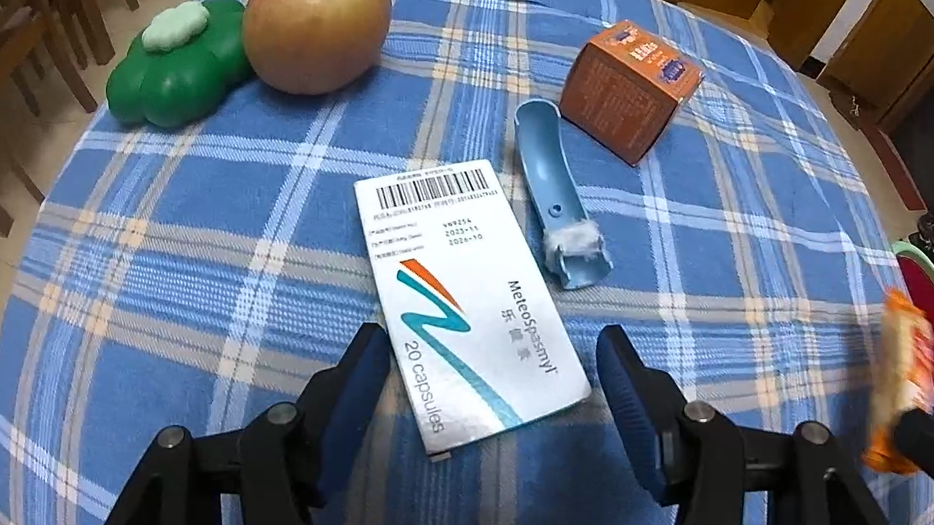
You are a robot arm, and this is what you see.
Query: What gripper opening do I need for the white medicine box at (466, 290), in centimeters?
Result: That'd be about 5 centimeters.
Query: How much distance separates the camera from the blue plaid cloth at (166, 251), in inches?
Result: It's about 5 inches away.
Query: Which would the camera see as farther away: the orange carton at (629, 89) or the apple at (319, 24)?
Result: The farther one is the orange carton.
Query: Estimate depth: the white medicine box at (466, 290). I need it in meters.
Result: It's roughly 0.12 meters from the lens.
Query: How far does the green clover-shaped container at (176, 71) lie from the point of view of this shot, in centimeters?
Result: Around 14 centimeters.
